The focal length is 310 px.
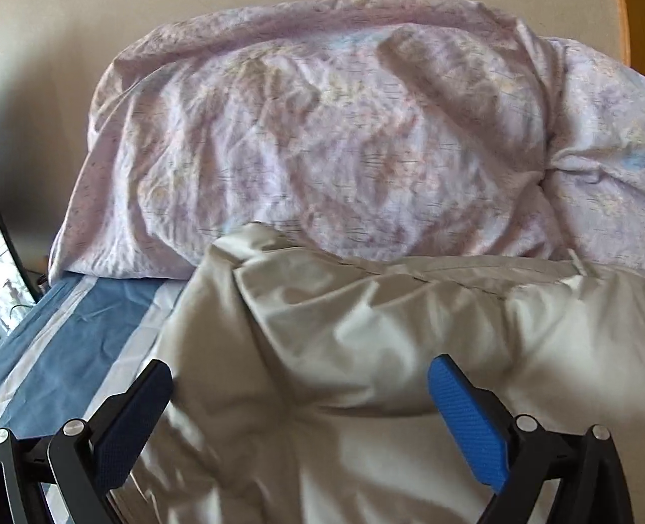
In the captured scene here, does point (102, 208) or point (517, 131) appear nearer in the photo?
point (517, 131)

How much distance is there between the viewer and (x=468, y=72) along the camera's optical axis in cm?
22.4

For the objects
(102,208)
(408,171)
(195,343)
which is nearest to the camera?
(195,343)

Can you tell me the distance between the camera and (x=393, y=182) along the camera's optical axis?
0.224 m

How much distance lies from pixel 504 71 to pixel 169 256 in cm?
36.6

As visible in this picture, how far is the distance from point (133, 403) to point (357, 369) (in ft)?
0.292

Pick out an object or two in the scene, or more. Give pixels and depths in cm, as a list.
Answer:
- cream padded garment (352, 347): 12.8 cm

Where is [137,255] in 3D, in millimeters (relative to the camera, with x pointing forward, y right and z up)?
(261, -177, 8)

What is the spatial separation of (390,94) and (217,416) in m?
0.243

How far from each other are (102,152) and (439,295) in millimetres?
358

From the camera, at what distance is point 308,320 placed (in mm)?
131

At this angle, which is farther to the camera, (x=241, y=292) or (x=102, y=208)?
(x=102, y=208)

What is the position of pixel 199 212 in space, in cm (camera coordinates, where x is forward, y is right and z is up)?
(24.5, -10.3, 4.2)

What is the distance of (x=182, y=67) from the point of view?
269 millimetres

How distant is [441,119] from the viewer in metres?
0.213

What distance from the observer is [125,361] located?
210 millimetres

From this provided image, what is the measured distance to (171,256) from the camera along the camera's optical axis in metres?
0.265

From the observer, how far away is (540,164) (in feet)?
0.832
